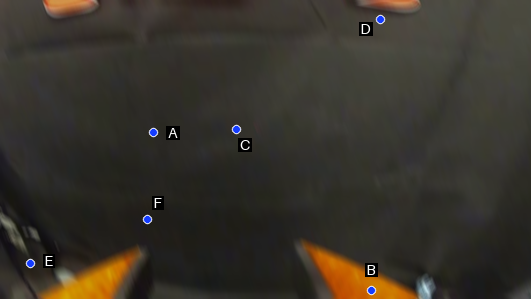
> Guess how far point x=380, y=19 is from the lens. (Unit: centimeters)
about 44.3 centimeters
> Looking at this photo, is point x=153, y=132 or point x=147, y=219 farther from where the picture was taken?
point x=147, y=219
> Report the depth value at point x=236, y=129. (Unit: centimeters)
about 54.3 centimeters
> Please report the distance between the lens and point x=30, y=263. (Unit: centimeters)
about 85.0 centimeters
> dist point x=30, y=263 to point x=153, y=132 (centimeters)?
about 100.3 centimeters
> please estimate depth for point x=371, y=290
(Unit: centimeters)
about 10.5 centimeters
